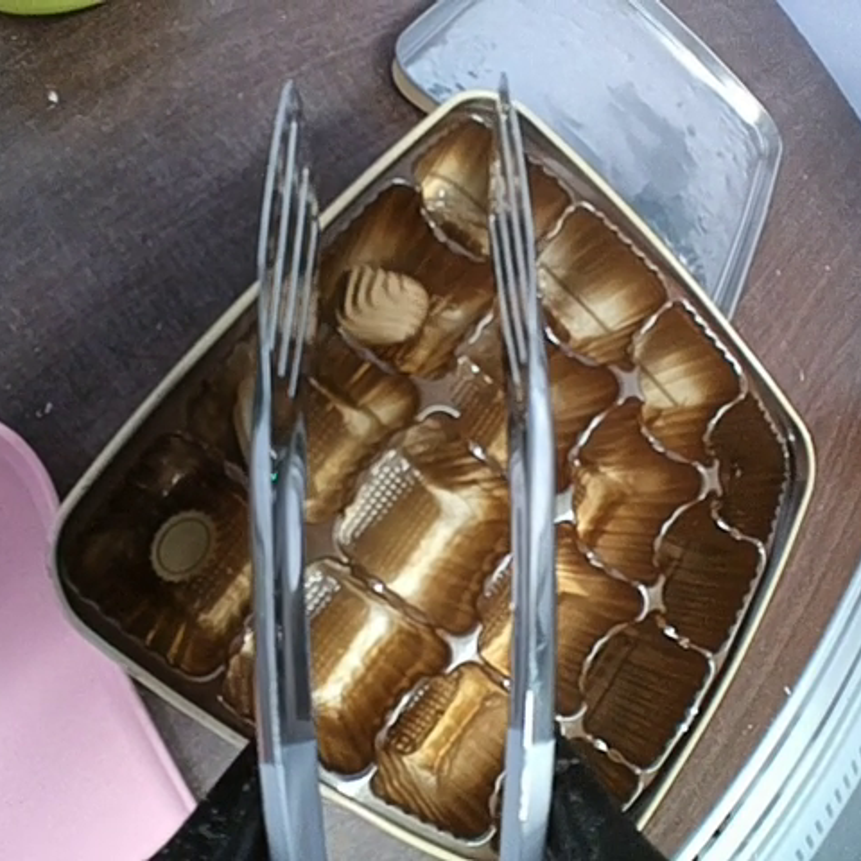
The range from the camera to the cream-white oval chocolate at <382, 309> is 158 millimetres.
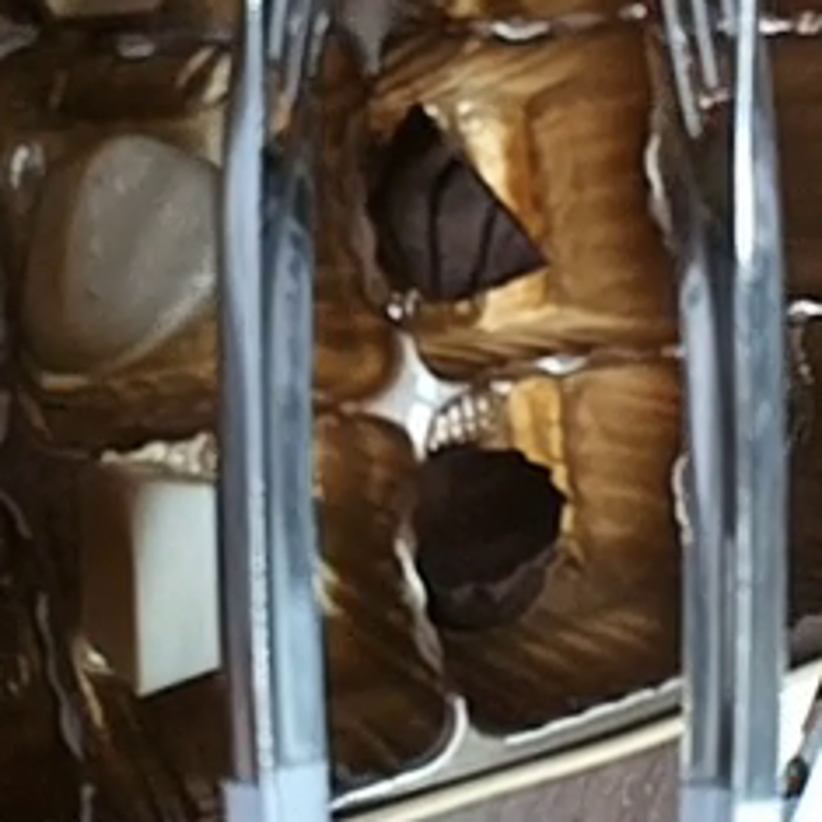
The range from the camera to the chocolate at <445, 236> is 158 millimetres.
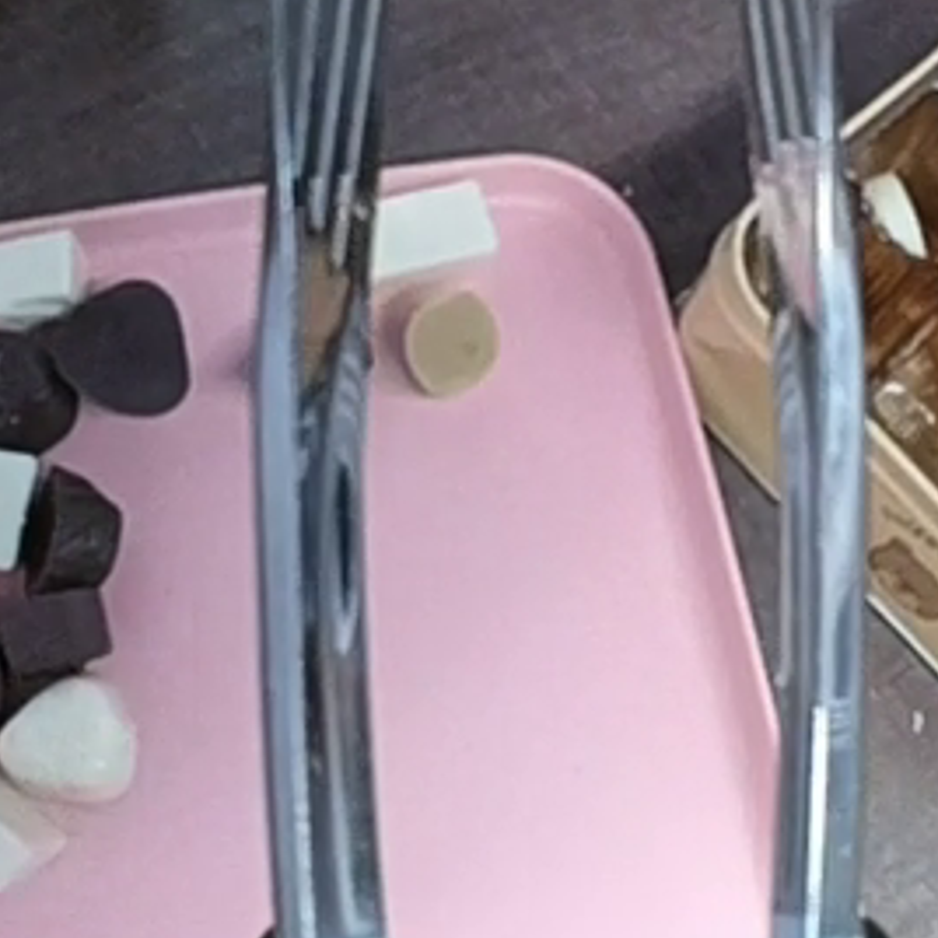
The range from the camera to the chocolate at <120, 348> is 260 millimetres.
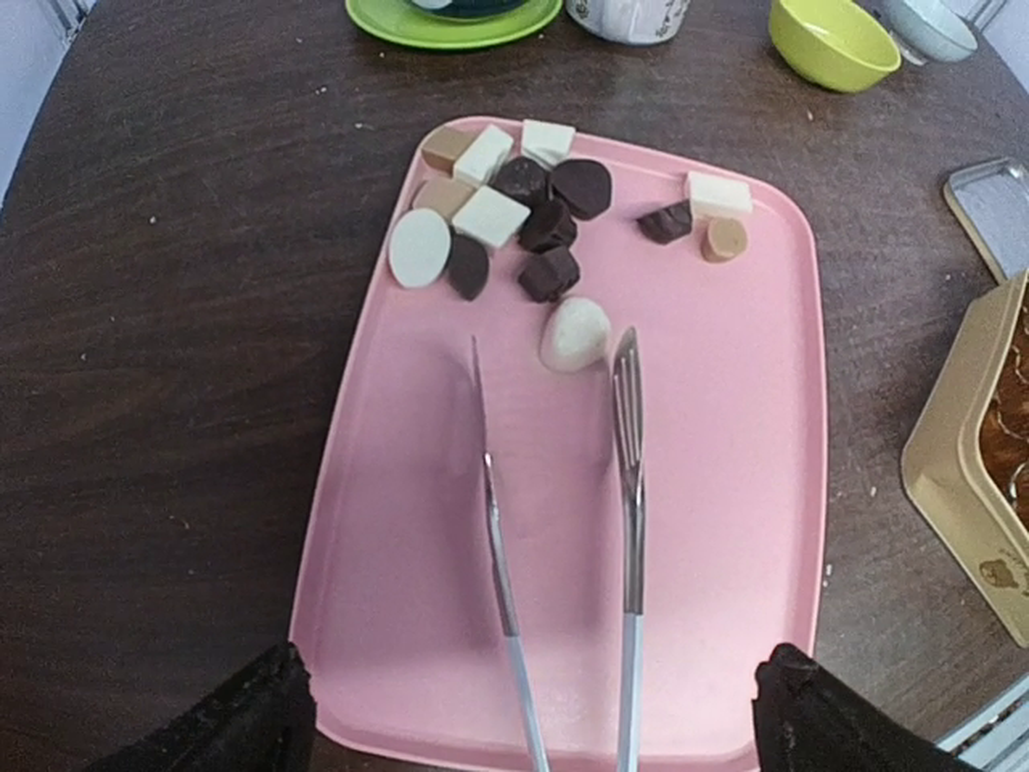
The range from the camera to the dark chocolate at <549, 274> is 230 millimetres.
